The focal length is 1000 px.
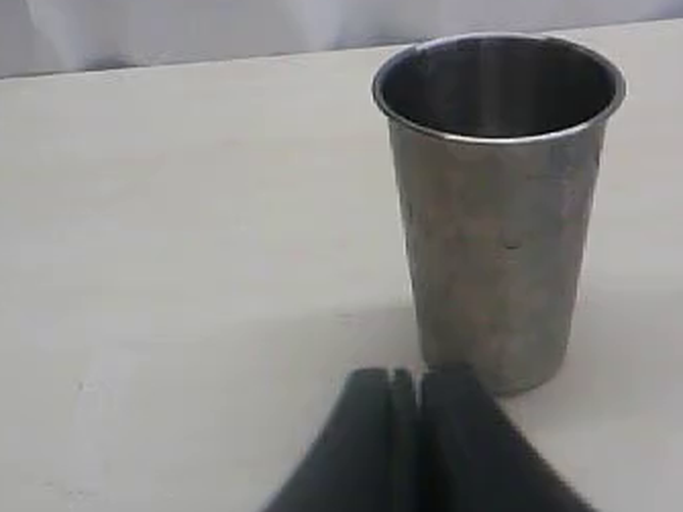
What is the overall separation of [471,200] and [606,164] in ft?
0.712

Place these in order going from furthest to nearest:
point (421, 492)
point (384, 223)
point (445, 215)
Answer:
point (384, 223) → point (445, 215) → point (421, 492)

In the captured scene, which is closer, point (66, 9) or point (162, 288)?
point (162, 288)

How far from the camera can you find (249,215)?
1.657 ft

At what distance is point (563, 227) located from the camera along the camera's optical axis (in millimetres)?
349

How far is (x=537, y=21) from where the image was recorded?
0.671m

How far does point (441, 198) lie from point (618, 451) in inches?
4.48

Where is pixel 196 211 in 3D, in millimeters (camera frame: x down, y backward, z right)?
(-23, -512, -73)

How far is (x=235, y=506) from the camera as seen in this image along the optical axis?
353mm

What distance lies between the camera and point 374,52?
664 millimetres

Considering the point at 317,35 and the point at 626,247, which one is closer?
the point at 626,247

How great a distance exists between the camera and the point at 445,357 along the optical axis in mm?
386

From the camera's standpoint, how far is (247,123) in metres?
0.589

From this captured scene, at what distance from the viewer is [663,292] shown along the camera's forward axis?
43.1 cm

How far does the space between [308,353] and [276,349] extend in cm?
1.4

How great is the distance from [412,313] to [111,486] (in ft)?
0.463

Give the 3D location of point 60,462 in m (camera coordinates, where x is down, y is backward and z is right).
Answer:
(0.074, -0.376, -0.101)

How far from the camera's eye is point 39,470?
14.74 inches

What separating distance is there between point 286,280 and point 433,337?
0.319 ft

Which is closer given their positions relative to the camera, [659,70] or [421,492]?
[421,492]

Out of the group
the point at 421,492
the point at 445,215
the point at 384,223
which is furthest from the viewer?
the point at 384,223

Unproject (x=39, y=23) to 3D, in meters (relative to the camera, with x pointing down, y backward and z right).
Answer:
(-0.147, -0.644, -0.189)

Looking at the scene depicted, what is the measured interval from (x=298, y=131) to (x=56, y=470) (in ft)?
0.860
